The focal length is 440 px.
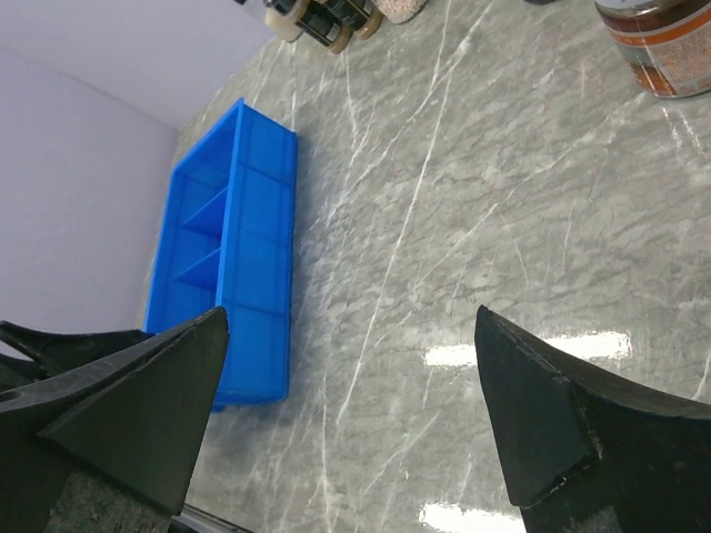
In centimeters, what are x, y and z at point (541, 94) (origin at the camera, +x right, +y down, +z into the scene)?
(13.1, -12.5, 32.0)

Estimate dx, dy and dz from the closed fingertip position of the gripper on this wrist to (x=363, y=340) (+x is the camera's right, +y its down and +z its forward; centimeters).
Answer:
(0.5, 4.8, 23.2)

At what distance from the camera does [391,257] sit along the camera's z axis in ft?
1.264

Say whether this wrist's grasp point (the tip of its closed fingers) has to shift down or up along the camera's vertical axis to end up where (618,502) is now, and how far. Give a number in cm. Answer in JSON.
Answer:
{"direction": "down", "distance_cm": 1.9}

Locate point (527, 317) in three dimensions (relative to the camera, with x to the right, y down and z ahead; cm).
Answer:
(10.5, 3.4, 28.1)

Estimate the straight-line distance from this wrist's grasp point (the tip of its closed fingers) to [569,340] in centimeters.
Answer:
17.0

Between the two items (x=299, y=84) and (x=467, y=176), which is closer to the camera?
(x=467, y=176)

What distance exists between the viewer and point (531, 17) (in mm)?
346

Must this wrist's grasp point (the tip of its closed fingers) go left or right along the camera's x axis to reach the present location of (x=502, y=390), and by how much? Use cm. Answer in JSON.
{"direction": "right", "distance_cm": 4.3}

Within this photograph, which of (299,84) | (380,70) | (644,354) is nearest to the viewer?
(644,354)

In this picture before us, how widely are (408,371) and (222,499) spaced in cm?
28.7

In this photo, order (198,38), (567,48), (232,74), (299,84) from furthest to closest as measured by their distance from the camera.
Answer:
(232,74)
(198,38)
(299,84)
(567,48)

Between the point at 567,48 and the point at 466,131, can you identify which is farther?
the point at 466,131

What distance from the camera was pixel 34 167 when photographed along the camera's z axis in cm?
78.5

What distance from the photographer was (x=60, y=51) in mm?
800

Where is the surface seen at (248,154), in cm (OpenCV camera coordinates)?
(-13.0, -12.3, 48.9)

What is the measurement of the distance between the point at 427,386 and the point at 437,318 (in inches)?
2.02

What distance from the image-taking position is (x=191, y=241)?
0.584m

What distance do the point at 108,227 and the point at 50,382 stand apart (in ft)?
2.911

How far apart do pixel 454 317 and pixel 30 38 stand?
3.014 ft

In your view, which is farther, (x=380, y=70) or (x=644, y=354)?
(x=380, y=70)

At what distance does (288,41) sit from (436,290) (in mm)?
527

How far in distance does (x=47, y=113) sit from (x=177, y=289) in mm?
549

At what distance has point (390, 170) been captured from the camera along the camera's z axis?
0.417 m

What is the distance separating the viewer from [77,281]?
792mm

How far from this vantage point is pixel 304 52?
62.5 cm

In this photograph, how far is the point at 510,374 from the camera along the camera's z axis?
112 millimetres
